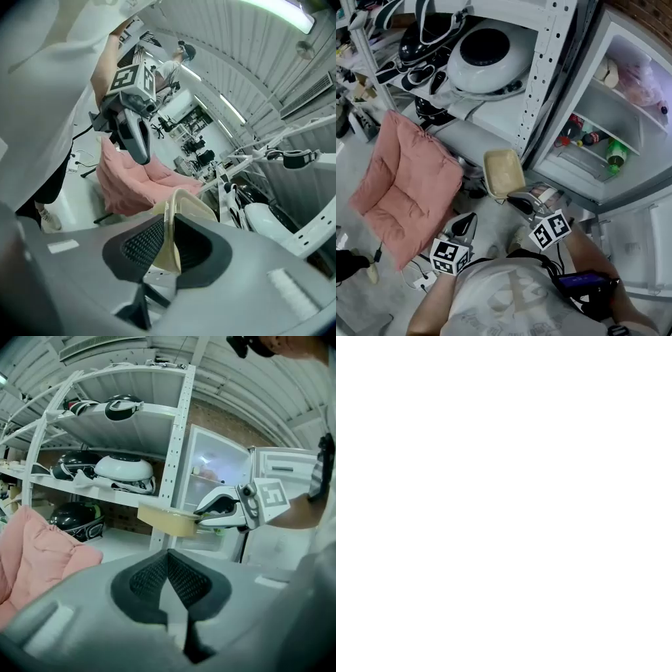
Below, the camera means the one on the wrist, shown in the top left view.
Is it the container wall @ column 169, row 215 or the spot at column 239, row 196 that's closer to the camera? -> Going with the container wall @ column 169, row 215.
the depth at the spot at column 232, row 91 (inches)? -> 84.2 inches from the camera.
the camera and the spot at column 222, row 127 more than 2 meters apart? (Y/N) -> Y
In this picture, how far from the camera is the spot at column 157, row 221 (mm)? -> Maybe 94 millimeters.
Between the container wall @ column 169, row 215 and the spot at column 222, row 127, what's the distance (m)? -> Estimated: 4.909 meters.
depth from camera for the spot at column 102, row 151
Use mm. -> It's 610 millimeters away.
